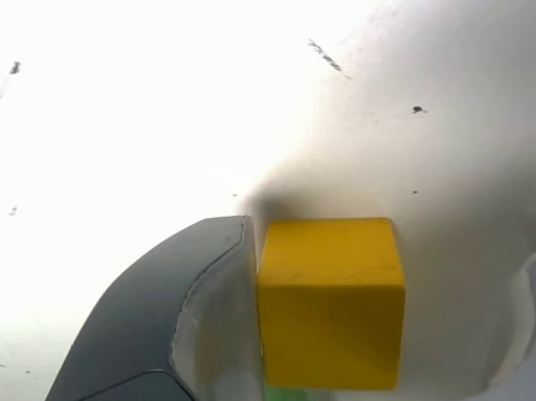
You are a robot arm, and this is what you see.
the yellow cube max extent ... 54 millimetres
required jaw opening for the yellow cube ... 38 millimetres
